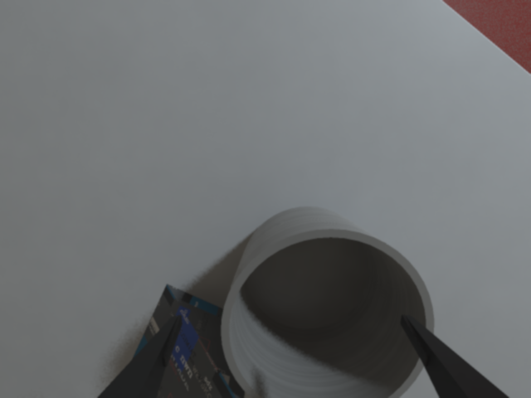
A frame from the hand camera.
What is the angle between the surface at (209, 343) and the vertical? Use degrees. 1°
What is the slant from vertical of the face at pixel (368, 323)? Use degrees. 3°
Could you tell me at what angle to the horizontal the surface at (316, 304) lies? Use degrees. 0°
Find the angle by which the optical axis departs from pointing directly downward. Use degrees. 9°
